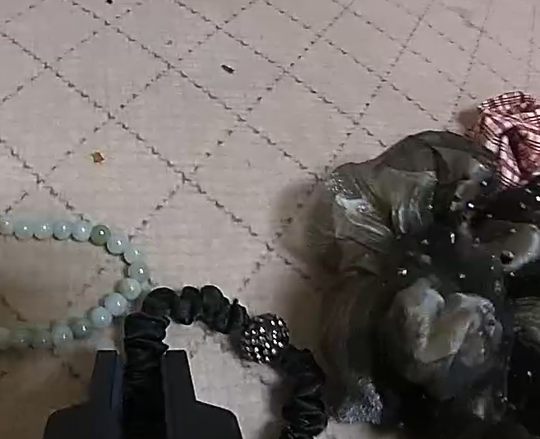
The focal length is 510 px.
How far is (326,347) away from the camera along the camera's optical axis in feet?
0.443

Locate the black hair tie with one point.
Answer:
[299,385]

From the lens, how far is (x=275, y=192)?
0.163 m

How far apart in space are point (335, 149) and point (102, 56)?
9.3 centimetres

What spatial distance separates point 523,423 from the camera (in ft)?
0.364

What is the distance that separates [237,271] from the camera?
144 mm

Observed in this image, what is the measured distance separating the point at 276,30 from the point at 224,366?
14.7 centimetres

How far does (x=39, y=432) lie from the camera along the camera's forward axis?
0.105 m

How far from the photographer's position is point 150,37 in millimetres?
189

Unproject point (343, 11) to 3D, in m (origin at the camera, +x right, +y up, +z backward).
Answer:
(0.041, 0.102, -0.236)

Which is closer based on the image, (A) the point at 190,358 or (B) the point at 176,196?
(A) the point at 190,358

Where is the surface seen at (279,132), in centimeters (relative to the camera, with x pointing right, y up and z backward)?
(0.4, 3.0, -17.8)

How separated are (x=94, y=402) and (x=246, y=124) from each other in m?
0.113

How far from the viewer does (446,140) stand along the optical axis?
0.148 meters

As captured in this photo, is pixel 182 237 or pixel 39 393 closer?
pixel 39 393

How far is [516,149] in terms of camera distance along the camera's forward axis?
18.1 cm

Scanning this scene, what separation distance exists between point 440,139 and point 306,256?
0.056 meters

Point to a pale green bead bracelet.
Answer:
(15, 279)

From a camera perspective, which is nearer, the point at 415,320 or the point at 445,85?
the point at 415,320
